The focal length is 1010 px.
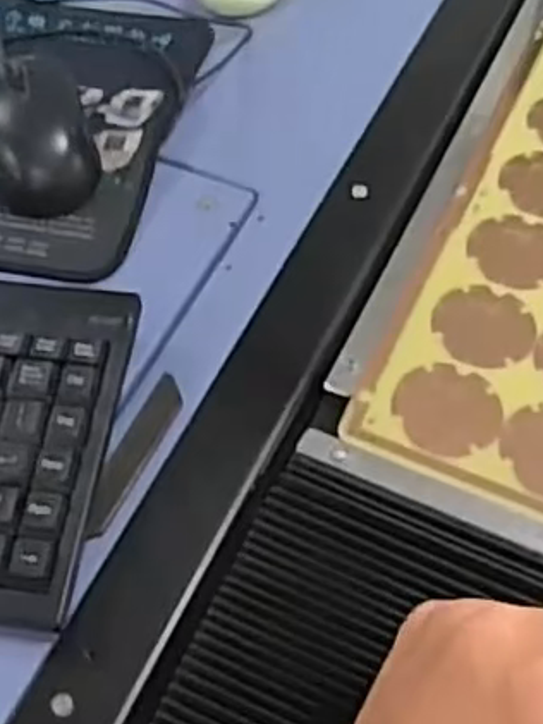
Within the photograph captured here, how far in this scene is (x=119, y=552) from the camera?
1.284 ft

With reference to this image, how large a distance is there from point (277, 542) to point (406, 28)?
1.085ft

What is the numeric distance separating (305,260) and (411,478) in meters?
0.12

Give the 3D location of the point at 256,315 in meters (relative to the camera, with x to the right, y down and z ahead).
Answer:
(-0.007, -0.021, 0.460)

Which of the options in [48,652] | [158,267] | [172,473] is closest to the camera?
[48,652]

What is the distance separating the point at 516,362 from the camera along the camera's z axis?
1.462 feet

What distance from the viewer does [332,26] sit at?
1.928 ft

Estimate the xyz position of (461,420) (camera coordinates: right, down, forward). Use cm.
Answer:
(7.9, 2.4, 42.9)

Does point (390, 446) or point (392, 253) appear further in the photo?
point (392, 253)

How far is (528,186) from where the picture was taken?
50.3 centimetres

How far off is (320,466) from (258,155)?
184 mm

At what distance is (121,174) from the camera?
0.51 meters

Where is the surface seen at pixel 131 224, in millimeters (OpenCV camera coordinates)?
(-69, -68, 490)

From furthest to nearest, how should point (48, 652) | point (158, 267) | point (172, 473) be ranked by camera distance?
1. point (158, 267)
2. point (172, 473)
3. point (48, 652)

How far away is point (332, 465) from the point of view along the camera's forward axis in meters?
0.41

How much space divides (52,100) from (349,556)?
0.27m

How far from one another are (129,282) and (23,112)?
0.351 feet

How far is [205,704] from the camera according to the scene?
1.171ft

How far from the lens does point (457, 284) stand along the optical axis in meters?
0.47

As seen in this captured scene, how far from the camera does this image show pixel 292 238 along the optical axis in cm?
48.8

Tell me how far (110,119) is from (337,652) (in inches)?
11.93

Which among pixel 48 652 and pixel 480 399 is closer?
pixel 48 652
